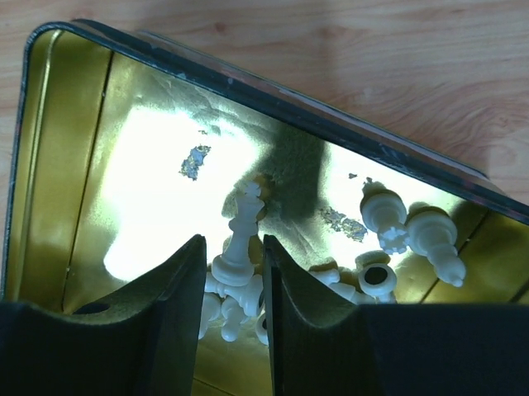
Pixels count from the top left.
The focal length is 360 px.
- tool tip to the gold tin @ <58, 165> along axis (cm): 1.8
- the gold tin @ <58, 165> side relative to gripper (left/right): left
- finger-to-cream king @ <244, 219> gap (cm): 1.3
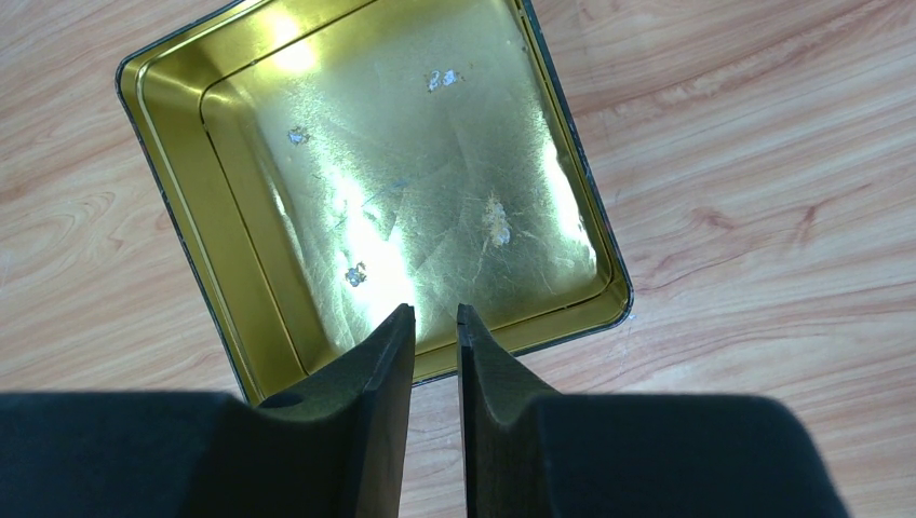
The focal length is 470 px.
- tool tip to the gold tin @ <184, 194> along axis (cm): 7.0
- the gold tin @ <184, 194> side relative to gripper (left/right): left
